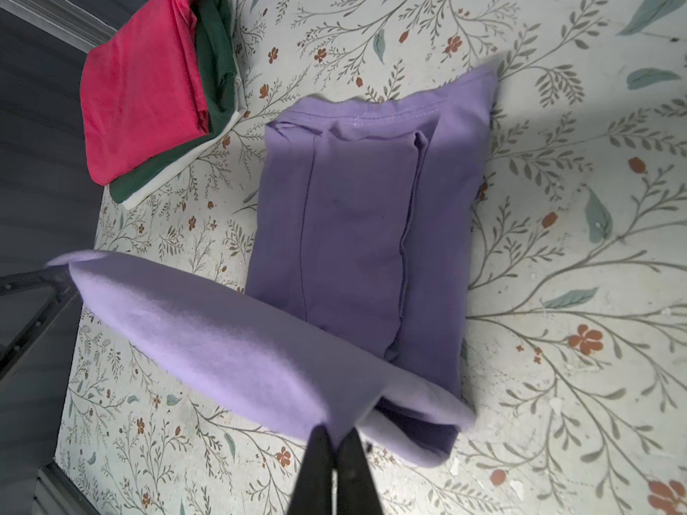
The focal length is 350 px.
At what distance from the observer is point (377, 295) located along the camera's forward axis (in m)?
0.269

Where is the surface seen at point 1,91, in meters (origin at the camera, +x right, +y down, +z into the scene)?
(-0.551, -0.251, 0.542)

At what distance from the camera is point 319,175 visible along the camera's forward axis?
0.312 meters

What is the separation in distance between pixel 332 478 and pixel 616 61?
0.263 metres

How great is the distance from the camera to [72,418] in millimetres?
552

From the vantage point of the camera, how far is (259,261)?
1.134 ft

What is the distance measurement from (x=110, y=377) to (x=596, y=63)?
630mm

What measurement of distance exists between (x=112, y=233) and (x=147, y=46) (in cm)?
28.9

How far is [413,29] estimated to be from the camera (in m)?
0.290

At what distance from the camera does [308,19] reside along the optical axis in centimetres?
36.2

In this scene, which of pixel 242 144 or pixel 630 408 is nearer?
pixel 630 408

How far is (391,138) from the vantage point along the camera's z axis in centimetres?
28.3

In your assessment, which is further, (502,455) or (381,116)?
(381,116)

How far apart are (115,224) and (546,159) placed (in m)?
0.597

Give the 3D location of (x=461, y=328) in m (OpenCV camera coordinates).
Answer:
(0.077, 0.044, 0.234)

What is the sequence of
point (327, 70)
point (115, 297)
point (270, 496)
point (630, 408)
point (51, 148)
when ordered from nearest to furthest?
point (115, 297) < point (630, 408) < point (270, 496) < point (327, 70) < point (51, 148)

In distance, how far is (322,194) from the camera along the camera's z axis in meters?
0.309

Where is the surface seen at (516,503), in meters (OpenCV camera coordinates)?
(0.102, 0.136, 0.213)

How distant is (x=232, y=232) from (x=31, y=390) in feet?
1.692

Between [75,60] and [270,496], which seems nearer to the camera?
[270,496]

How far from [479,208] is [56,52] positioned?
0.768 metres

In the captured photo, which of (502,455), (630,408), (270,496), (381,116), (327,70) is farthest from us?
(327,70)

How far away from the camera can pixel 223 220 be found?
402 millimetres
